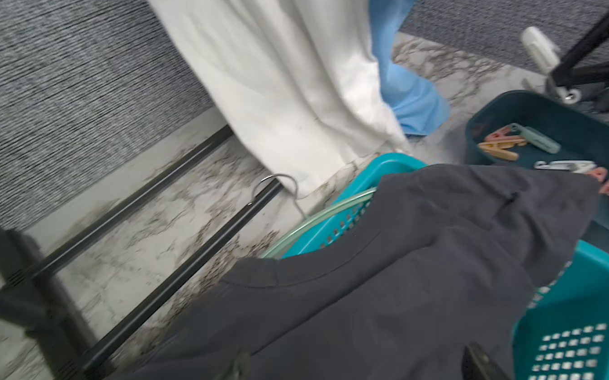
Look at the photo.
Checking pixel (x=389, y=133) against pixel (x=118, y=120), the one with less depth is pixel (x=389, y=133).
Of the two, pixel (x=183, y=368) and pixel (x=50, y=313), the one nearest the camera is pixel (x=183, y=368).
Relative to the camera, pixel (x=379, y=135) sits at a depth of 41.9 centimeters.
